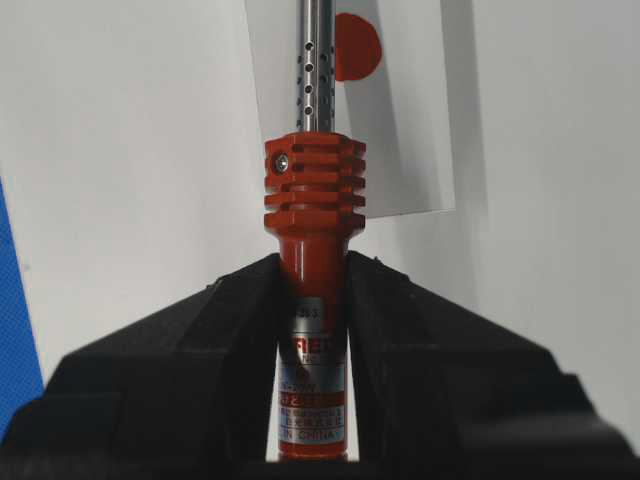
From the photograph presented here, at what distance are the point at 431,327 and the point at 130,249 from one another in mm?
142

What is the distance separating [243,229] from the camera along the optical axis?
212 mm

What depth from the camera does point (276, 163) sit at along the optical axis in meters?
0.155

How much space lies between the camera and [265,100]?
0.190 meters

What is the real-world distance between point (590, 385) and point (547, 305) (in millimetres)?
32

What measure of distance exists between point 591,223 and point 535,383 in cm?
15.1

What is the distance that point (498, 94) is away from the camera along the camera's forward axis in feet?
0.674

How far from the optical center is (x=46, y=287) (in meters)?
0.216

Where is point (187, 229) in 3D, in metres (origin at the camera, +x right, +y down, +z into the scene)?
(-0.042, -0.006, 0.212)

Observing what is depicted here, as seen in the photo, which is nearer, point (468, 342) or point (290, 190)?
point (468, 342)

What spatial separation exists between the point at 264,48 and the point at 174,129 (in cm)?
4.1

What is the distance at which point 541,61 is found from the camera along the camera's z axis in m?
0.204

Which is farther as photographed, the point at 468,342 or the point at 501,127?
the point at 501,127

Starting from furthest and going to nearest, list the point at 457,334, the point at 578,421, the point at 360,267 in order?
the point at 360,267 > the point at 457,334 > the point at 578,421

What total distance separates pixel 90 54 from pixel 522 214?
5.77 inches

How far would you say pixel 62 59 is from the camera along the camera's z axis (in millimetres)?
204

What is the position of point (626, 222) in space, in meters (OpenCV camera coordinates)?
(0.101, -0.009, 0.211)

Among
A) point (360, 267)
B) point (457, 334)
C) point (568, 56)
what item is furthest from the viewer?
point (568, 56)

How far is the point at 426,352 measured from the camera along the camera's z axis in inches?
3.28

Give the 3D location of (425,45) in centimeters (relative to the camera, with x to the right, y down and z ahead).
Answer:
(3.2, -6.0, 19.0)

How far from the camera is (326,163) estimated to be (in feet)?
0.487

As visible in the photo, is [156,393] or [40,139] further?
[40,139]

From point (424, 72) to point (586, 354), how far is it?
108 millimetres
